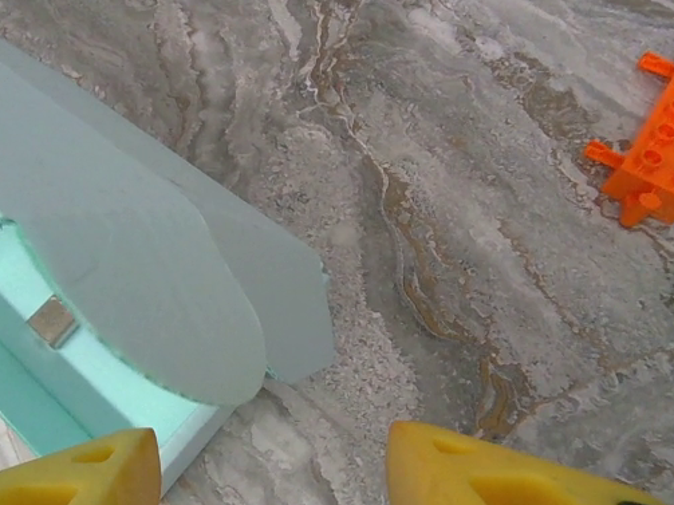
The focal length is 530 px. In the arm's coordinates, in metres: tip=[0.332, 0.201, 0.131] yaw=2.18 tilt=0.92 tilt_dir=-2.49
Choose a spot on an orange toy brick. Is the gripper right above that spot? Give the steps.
Orange toy brick: at (654, 158)
Where the gripper would land: (292, 488)
Gap right in the picture ~ 0.157 m
Gap up in the picture ~ 0.122 m
Picture right, in the arm's axes = (cos(yaw), sin(yaw)) = (cos(2.18), sin(2.18)) = (-0.572, 0.820)
Picture up, in the arm's axes = (-sin(yaw), cos(yaw)) = (-0.820, -0.572)
Move = gap right * picture right + gap up * picture up = 0.157 * (-0.572, 0.820) + 0.122 * (-0.820, -0.572) = (-0.190, 0.059) m
Target = tip + move = (0.332, 0.201) + (-0.190, 0.059) = (0.142, 0.260) m
Distance to move = sqrt((-0.190)**2 + 0.059**2) = 0.199 m
Lined up (within 0.02 m)? 0.199 >= 0.02, so no
